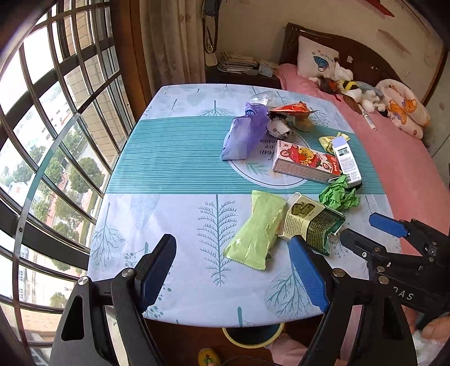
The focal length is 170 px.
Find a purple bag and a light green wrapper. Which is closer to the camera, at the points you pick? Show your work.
Purple bag: pixel (244, 135), depth ≈ 29.4 cm
Light green wrapper: pixel (256, 228), depth ≈ 25.1 cm
Depths: 25.1 < 29.4
Closer to the camera: light green wrapper
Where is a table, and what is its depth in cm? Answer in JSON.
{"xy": [168, 213], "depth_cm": 27.4}
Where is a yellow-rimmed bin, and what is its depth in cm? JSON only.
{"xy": [250, 335], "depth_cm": 57.1}
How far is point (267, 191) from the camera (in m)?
0.308
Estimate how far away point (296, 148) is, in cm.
31.6
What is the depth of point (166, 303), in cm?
19.9
